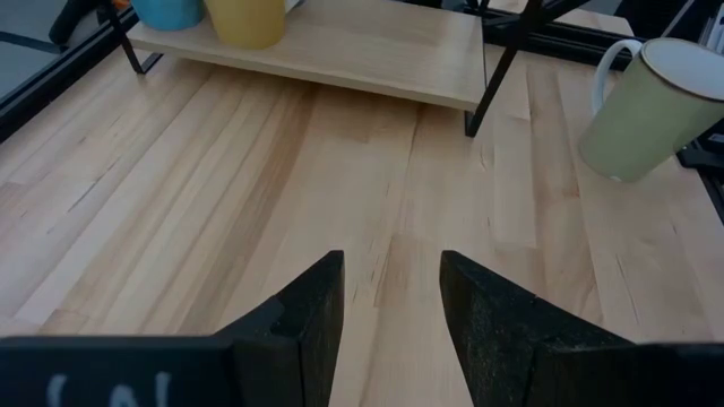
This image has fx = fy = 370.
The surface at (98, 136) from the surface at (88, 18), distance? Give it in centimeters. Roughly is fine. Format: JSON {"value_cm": 214}
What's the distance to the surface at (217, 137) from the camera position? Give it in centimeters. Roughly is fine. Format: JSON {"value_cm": 38}
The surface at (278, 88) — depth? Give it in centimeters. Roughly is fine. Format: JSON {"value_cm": 44}
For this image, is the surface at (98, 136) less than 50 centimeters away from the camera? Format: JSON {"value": true}
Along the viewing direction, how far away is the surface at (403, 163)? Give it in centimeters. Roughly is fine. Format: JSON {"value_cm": 39}
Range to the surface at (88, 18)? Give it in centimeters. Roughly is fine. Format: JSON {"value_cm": 190}
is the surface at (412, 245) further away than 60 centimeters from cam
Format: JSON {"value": false}
